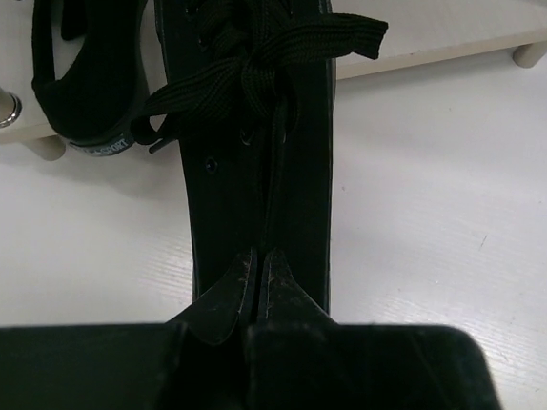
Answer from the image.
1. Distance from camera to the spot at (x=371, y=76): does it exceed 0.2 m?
yes
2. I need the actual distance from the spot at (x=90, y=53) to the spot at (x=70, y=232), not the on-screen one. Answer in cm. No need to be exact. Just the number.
16
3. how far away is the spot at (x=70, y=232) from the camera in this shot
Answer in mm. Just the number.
318
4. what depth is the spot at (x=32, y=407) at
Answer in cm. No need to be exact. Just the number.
3
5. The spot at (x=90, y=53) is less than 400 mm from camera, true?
yes
